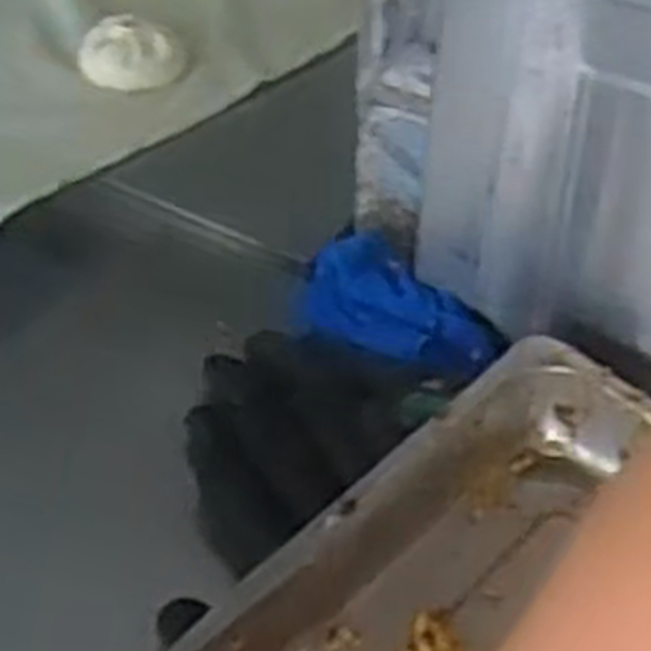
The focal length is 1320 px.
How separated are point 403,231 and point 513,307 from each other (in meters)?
0.17

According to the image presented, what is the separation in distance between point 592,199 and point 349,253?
16.0 centimetres

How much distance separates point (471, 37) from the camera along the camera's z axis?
614 mm

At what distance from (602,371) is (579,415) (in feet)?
0.09

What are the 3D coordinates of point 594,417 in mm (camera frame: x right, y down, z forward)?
(133, 46, 648)

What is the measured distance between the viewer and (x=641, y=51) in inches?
22.30

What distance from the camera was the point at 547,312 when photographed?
2.303 ft

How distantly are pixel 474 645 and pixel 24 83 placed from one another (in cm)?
62.5

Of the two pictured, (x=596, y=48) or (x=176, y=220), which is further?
(x=176, y=220)

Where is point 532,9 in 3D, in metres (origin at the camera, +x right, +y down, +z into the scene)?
(0.094, -0.144, 0.586)

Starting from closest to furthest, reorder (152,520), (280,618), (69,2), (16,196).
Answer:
1. (280,618)
2. (152,520)
3. (16,196)
4. (69,2)

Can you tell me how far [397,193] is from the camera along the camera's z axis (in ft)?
2.81

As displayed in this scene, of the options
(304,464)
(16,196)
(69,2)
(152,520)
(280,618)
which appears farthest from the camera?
(69,2)

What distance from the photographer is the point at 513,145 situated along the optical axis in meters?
0.65

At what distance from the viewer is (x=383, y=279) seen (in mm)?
730

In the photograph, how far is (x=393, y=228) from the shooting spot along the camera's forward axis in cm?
87.1

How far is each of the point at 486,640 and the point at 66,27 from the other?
0.71 meters

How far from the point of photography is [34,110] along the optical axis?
100.7 cm

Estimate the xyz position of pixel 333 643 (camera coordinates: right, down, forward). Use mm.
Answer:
(4, 138, 588)

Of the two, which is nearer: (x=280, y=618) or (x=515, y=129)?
(x=280, y=618)

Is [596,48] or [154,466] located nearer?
[596,48]

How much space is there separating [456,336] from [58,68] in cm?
46.6

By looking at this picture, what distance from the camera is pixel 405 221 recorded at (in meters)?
0.86
